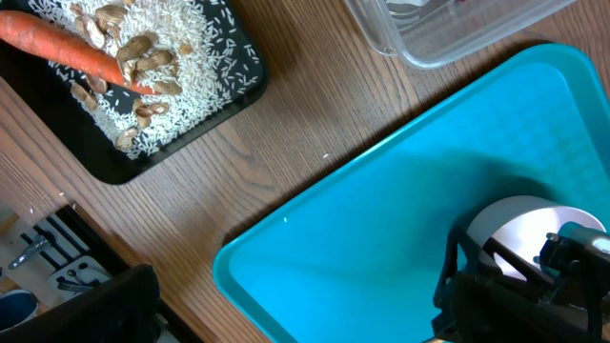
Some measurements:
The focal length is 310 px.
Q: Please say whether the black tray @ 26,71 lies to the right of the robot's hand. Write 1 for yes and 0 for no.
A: 0
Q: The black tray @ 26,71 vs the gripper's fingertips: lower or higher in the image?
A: Higher.
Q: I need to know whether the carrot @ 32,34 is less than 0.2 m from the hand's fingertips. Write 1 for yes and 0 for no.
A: 0
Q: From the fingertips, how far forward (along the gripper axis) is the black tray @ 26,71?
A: About 8.4 in.
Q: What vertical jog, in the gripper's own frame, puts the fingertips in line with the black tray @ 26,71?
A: Up 1.3 in.
